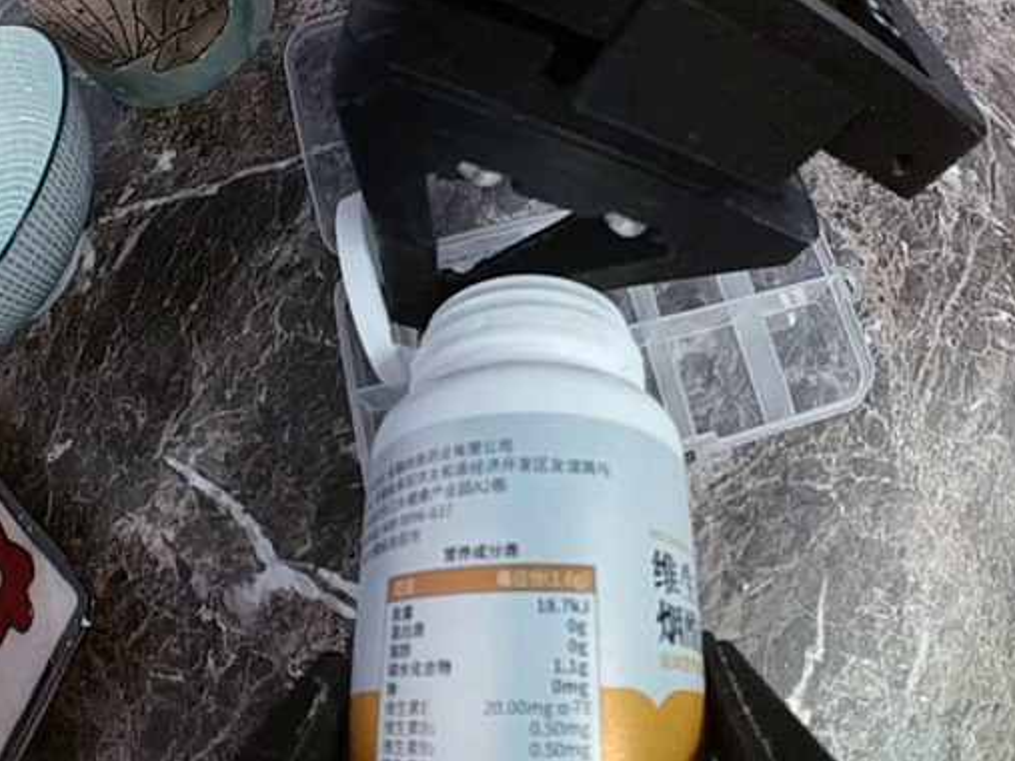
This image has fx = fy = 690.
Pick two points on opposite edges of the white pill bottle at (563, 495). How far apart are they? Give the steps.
Physical span ≈ 4.3 cm
Edge pixels: (367, 500), (687, 492)
Span in pixels = √((687 − 367)² + (500 − 492)²) = 320 px
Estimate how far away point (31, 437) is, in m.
0.176
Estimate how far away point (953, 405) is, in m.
0.167
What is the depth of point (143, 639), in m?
0.155
